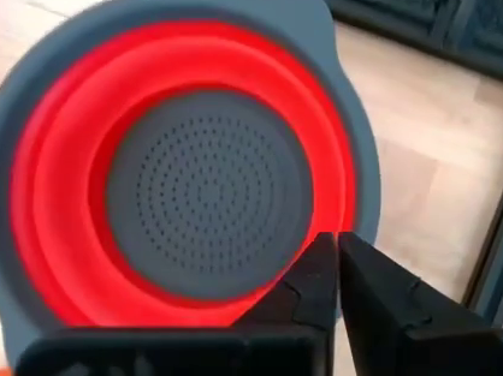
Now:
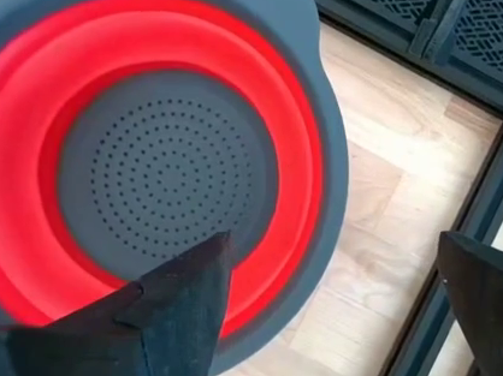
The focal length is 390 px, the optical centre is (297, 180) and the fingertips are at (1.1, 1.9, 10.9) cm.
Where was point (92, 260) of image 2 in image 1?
[146, 279]
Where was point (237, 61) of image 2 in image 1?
[258, 74]
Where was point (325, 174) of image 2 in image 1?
[356, 174]
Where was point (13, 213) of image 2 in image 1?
[71, 242]
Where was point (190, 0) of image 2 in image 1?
[206, 22]
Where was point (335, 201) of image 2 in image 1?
[369, 199]
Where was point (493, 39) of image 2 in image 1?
out of view
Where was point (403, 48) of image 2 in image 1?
[423, 38]
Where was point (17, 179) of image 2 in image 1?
[71, 211]
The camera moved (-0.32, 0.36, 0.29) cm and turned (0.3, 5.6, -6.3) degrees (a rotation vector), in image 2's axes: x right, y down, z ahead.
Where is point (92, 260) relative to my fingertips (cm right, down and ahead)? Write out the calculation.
In image 1: (146, 279)
Lens distortion: small
Without the rotation = (146, 279) rotated by (-0.3, -5.6, 6.3) degrees = (89, 266)
Parallax in y = 266 - 260 = 6 px, too small to triangulate
Depth by eye ≈ 24.0 cm
Right of the camera ≈ -12.8 cm
Down from the camera ≈ 4.9 cm
From the fingertips = (right, down, depth) - fingertips = (-12.8, 4.9, 24.0) - (1.1, 1.9, 10.9) = (-13.9, 3.0, 13.1) cm
Is that point where the fingertips would close? no
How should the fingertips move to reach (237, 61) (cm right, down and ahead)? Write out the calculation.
In image 1: (258, 74)
Lens distortion: small
Without the rotation = (258, 74) rotated by (-0.3, -5.6, 6.3) degrees = (231, 69)
Parallax in y = 69 - 61 = 8 px, too small to triangulate
Depth by eye ≈ 21.4 cm
Right of the camera = (x - centre x) × depth / focal length = (237 - 297) × 21.4 / 390 = -3.3 cm
Down from the camera = (y - centre y) × depth / focal length = (61 - 180) × 21.4 / 390 = -6.5 cm
From the fingertips = (right, down, depth) - fingertips = (-3.3, -6.5, 21.4) - (1.1, 1.9, 10.9) = (-4.4, -8.4, 10.5) cm
Is that point where the fingertips would close? no
